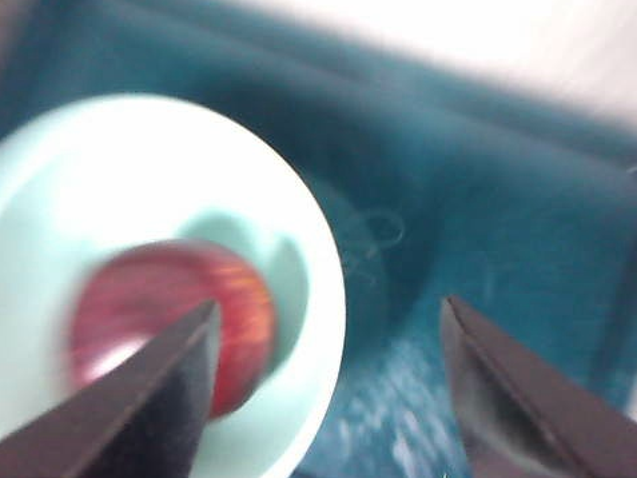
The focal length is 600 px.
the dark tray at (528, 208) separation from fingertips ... 107 millimeters
